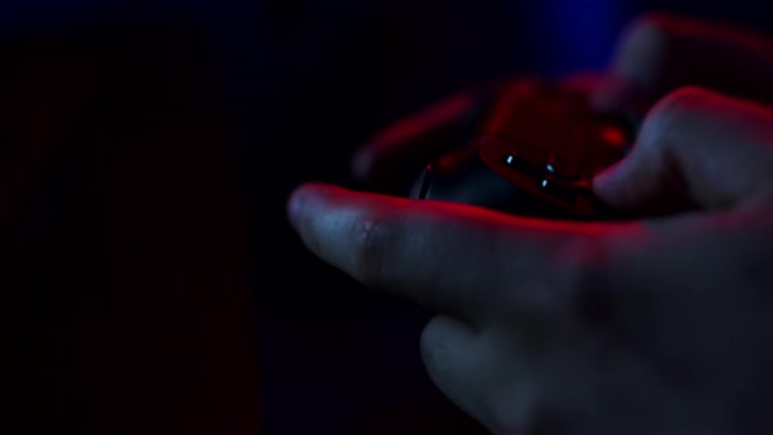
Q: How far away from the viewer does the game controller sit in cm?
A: 24.9 cm
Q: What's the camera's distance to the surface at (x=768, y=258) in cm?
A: 17.8 cm
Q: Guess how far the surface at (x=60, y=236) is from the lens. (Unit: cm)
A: 30.6 cm
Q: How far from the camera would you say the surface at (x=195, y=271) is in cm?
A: 30.1 cm
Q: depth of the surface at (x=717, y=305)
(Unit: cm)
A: 17.9 cm
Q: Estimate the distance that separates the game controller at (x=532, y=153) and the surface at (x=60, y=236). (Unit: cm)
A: 15.3 cm
